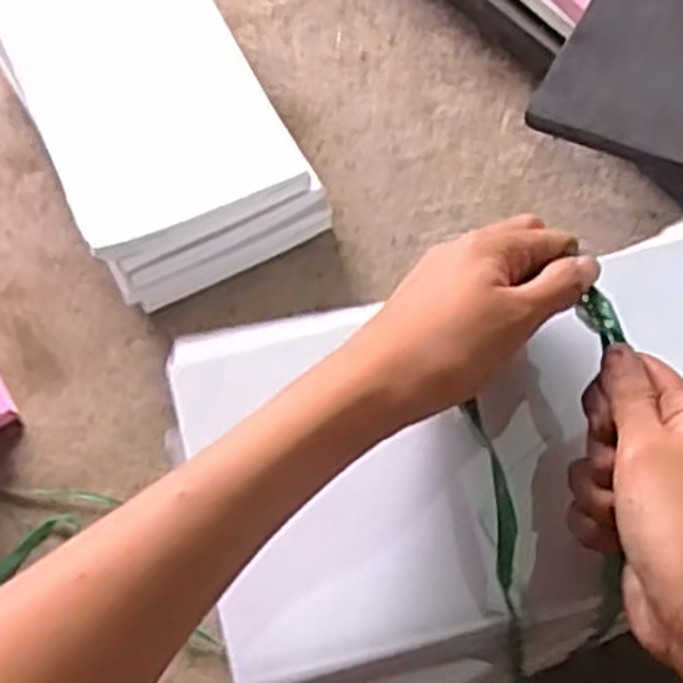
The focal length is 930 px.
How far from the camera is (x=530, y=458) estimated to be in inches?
14.78

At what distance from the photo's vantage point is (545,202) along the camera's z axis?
0.72 metres

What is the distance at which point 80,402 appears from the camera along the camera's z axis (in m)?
0.69

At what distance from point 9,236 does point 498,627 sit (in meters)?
0.55

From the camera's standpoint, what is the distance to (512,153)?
745 mm

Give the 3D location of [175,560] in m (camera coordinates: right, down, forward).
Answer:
(-0.045, 0.063, 0.268)

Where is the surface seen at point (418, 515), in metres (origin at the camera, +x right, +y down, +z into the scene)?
(0.033, 0.072, 0.373)

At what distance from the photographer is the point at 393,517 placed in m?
0.37

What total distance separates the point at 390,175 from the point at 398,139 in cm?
3.8

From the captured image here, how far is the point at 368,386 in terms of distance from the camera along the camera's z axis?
0.992ft

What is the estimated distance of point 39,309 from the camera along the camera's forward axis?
28.59 inches

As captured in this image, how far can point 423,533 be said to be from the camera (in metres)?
0.37

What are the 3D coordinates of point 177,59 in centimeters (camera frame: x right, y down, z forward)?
(-11.1, -19.8, 71.1)

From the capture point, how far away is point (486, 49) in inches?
31.31
